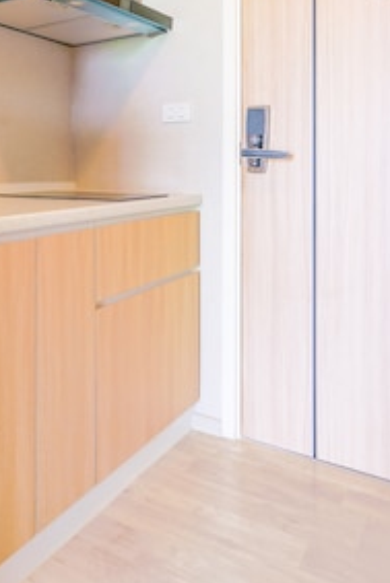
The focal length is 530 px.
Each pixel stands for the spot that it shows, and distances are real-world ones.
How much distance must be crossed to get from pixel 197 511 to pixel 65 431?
20.4 inches

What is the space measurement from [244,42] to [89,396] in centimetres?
130

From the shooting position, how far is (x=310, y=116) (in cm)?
177

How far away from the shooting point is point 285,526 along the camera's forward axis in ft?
5.62

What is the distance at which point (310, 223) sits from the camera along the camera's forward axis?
186 cm

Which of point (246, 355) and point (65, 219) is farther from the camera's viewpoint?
point (246, 355)

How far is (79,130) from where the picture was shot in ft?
7.34

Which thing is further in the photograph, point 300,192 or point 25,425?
point 300,192

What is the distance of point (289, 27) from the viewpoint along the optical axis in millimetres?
1718

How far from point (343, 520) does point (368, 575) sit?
0.21 meters

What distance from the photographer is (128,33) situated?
6.40ft

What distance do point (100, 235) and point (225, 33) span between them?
3.06 feet

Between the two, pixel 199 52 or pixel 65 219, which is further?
pixel 199 52

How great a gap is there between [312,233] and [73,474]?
3.44 feet

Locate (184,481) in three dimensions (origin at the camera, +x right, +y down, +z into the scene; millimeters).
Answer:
(-44, 565, 1896)

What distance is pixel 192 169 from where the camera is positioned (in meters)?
1.99

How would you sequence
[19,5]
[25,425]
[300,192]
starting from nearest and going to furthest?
[25,425]
[19,5]
[300,192]

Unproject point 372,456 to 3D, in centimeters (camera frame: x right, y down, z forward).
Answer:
(56, 49, 196)

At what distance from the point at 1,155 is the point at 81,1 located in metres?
0.71

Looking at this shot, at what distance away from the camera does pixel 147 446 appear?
1918 millimetres

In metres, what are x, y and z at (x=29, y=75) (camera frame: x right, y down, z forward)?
(-0.68, -0.89, 1.99)

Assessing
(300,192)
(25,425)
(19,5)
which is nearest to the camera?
(25,425)

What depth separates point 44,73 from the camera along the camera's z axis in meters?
2.06
